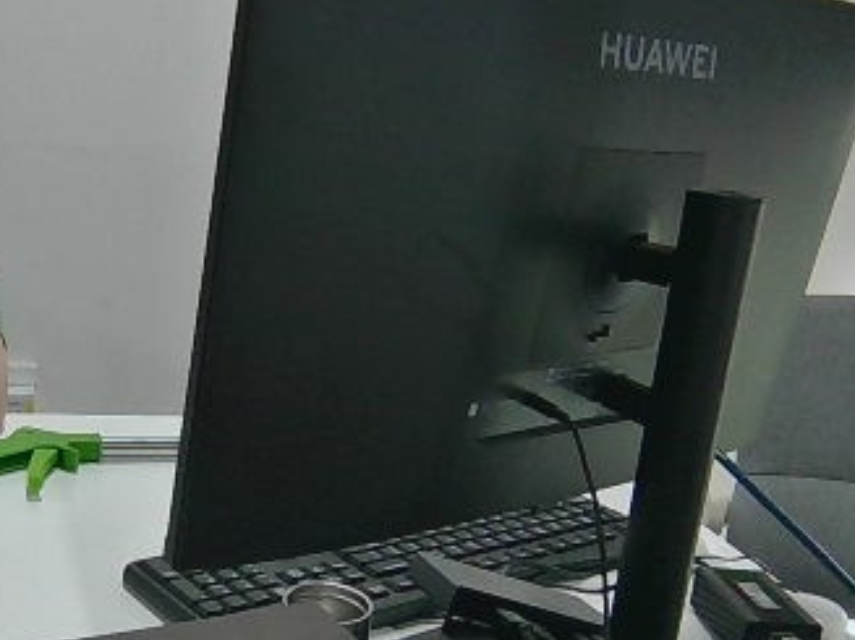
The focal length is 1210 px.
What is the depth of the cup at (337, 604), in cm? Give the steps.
Physical size: about 5.5 cm
Endpoints: (295, 582), (369, 621)
Size in the image = sqrt((369 - 295)^2 + (621 - 582)^2) = 84 px
Distance from the camera = focal length * physical size / size in the image = 1210 * 5.5 / 84 = 79.2 cm
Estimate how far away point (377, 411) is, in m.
0.623
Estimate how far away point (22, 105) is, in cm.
224.2
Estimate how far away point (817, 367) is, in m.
1.605
